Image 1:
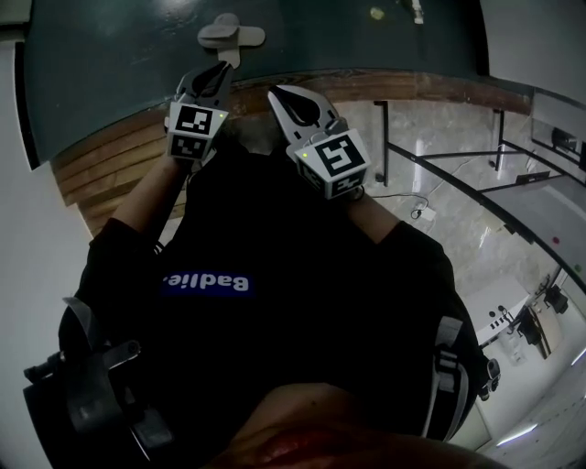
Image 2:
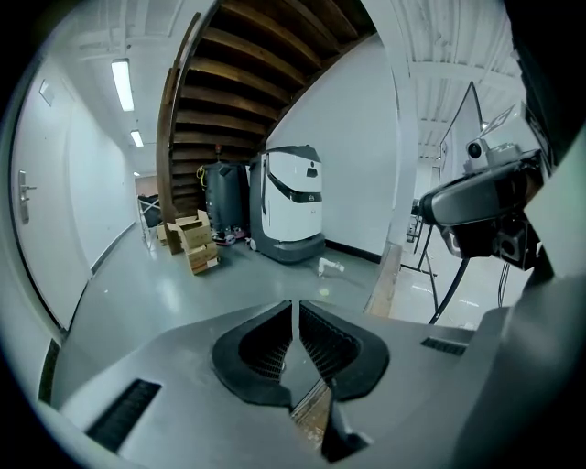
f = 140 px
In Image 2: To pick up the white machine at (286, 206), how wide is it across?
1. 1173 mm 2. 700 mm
2. 700 mm
